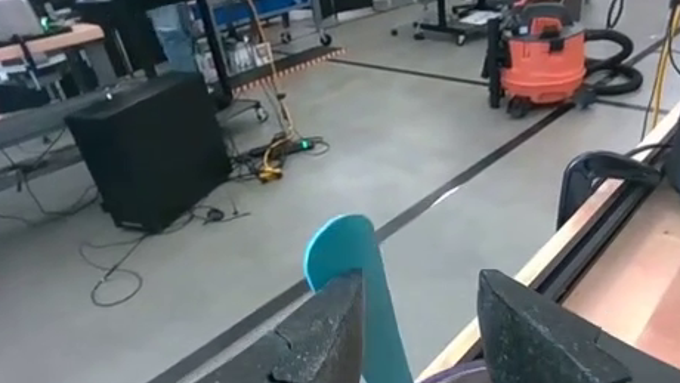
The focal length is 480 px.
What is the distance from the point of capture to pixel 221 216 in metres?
2.23

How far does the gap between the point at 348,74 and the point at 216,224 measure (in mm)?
2068

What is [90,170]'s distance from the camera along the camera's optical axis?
212.8cm

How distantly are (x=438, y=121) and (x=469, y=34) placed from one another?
170.1cm

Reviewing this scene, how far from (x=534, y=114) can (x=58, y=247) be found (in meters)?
2.49

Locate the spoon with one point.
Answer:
[380,323]

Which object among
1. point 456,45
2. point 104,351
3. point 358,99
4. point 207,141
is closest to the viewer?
point 104,351

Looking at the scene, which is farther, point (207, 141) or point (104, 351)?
point (207, 141)

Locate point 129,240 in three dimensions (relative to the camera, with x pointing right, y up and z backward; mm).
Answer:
(-926, -217, -2185)

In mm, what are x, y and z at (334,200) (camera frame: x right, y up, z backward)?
(-19, -41, -2193)

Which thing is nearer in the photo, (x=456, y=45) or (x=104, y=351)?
(x=104, y=351)

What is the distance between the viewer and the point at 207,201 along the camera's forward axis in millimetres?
2383

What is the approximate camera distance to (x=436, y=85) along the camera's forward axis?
330.6 centimetres

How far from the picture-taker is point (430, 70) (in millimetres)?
3581

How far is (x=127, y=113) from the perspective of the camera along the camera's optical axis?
77.52 inches

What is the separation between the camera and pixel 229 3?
10.962 ft

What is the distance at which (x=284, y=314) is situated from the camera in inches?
62.83

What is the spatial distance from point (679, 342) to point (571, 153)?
209.7cm
